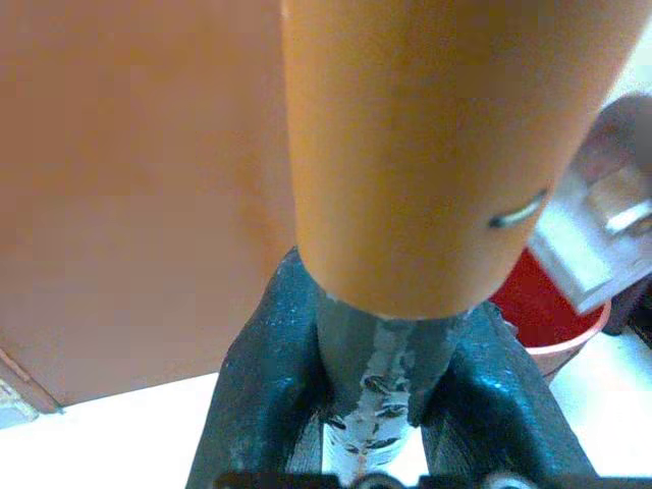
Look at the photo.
1. Find the distance between the spot at (437, 419) and the spot at (381, 54). I need it in millimeters.
55
2. Which one is farther, camera-wise: the spot at (228, 377) or the spot at (381, 54)?
spot at (228, 377)
3. Is it the spot at (318, 330) or the spot at (340, 452) that's closer to the camera?
spot at (318, 330)
4. How far from the camera would you say the spot at (284, 349) is, in millimeters?
60
5. What's the range from the camera to the spot at (282, 351), in millimeters?
60
